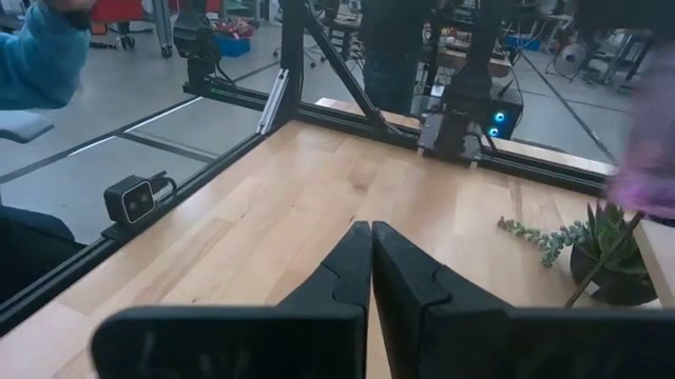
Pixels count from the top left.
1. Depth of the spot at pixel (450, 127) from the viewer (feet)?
Around 2.2 ft.
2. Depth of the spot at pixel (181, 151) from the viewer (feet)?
Around 7.1 ft.
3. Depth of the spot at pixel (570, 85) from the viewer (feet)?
Around 14.6 ft.
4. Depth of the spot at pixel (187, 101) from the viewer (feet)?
Around 9.3 ft.
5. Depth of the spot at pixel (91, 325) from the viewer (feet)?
Around 1.0 ft.
